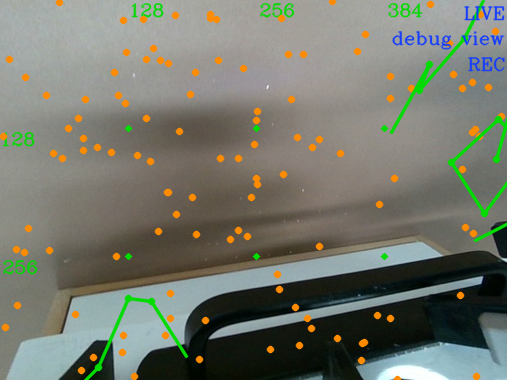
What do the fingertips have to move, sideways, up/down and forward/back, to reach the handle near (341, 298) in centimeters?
5.1 centimetres right, 2.9 centimetres up and 1.5 centimetres back.
